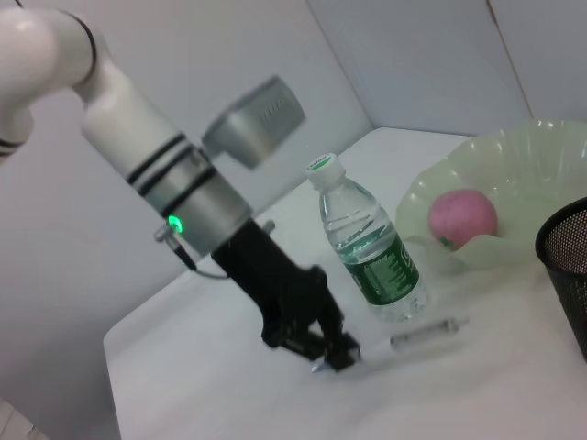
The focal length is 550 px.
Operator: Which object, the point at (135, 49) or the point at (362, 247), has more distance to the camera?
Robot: The point at (135, 49)
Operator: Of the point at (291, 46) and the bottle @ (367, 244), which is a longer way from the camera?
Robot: The point at (291, 46)
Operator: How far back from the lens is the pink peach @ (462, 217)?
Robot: About 21.6in
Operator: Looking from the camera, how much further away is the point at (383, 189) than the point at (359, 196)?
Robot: About 11.9in
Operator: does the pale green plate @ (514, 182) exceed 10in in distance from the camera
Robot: Yes
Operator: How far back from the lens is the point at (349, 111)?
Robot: About 40.3in
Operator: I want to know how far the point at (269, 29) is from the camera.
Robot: About 36.7in
